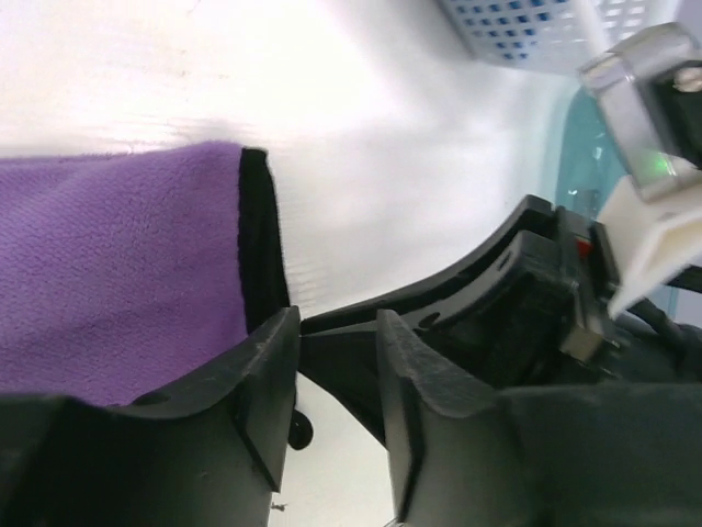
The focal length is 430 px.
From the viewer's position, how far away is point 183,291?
0.596 ft

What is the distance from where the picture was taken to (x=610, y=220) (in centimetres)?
14.2

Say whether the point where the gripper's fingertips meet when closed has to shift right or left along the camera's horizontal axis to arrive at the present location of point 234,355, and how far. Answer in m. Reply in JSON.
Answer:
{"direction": "left", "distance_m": 0.021}

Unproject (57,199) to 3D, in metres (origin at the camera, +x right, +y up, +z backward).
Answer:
(-0.105, 0.022, -0.151)

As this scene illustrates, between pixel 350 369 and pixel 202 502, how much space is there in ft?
0.368

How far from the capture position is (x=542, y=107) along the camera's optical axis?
384 mm

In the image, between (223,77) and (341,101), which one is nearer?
(223,77)

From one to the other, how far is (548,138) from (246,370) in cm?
39.9

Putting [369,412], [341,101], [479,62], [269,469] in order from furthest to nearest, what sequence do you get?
[479,62] → [341,101] → [369,412] → [269,469]

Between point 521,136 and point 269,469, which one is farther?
point 521,136

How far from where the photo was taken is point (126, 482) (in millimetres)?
45

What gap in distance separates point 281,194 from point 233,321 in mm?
70

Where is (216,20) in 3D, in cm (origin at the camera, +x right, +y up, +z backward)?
(-6.1, 10.8, -19.1)

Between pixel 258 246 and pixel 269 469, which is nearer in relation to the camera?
pixel 269 469

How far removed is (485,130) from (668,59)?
24.4cm

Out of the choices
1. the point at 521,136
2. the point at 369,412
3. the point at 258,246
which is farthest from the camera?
the point at 521,136

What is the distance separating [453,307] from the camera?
0.453ft

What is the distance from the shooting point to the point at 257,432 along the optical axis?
8.8 centimetres

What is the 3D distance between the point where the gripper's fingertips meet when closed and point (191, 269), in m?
0.072

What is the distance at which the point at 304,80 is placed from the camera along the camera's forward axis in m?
0.224

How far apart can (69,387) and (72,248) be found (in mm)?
53

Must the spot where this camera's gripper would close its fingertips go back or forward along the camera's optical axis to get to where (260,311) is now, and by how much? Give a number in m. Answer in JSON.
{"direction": "forward", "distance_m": 0.055}

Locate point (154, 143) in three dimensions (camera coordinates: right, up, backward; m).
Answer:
(-0.084, 0.050, -0.181)

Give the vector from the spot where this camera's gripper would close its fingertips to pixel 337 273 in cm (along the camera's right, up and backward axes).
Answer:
(-0.3, 0.9, -10.7)

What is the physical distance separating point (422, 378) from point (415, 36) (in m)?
0.251

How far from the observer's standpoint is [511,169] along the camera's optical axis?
366mm

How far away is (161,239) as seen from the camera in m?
0.171
